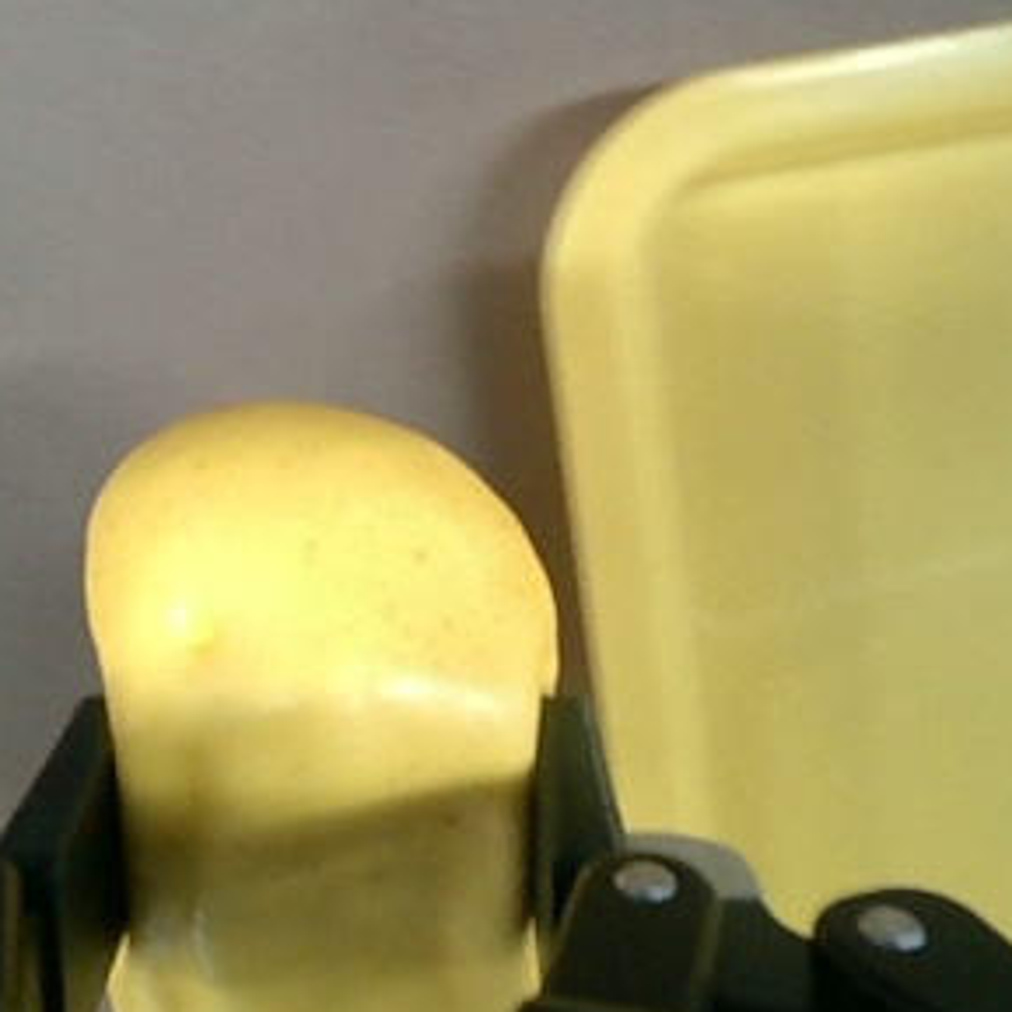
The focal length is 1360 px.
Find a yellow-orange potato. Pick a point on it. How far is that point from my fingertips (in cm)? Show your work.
Where the fingertips would meet: pixel (335, 829), depth: about 16.4 cm
Yellow-orange potato: pixel (320, 670), depth: about 13.4 cm
Ahead = object depth - fingertip depth = 13.4 - 16.4 = -3.0 cm
Right of the fingertips: about 0.0 cm
Down from the fingertips: about -2.7 cm
Distance = sqrt(ahead^2 + right^2 + down^2) = sqrt((-3.0)^2 + 0.0^2 + (-2.7)^2) = 4.0 cm
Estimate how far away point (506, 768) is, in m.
0.14
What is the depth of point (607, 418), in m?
0.24
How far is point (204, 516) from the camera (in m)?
0.14
